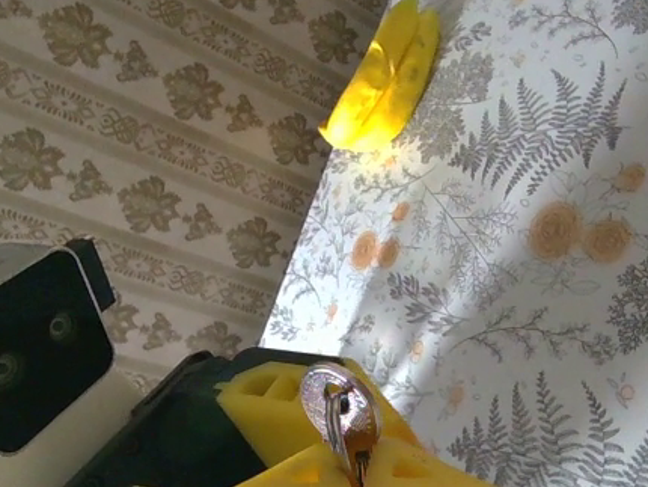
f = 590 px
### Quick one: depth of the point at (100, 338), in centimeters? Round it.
17 cm.

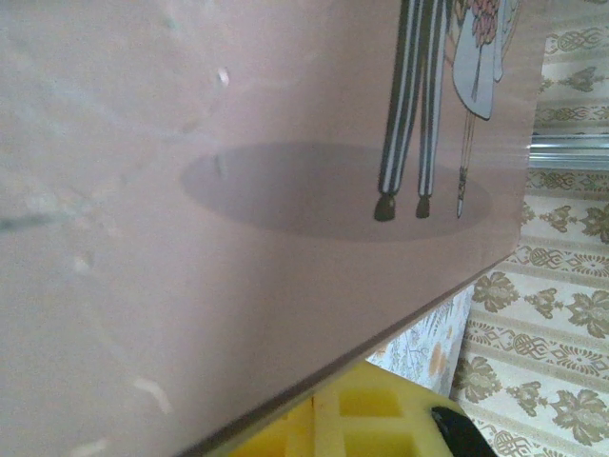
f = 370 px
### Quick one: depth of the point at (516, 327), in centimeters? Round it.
57 cm.

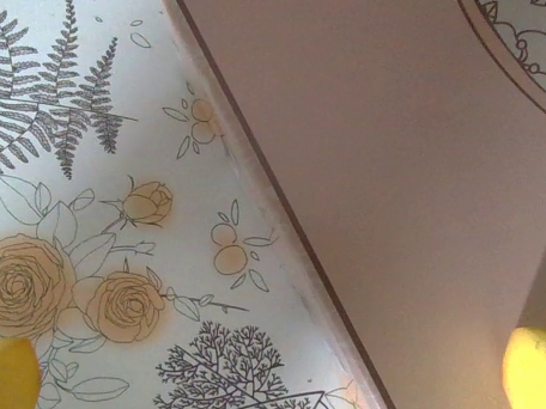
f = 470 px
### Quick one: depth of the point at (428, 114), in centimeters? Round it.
10 cm.

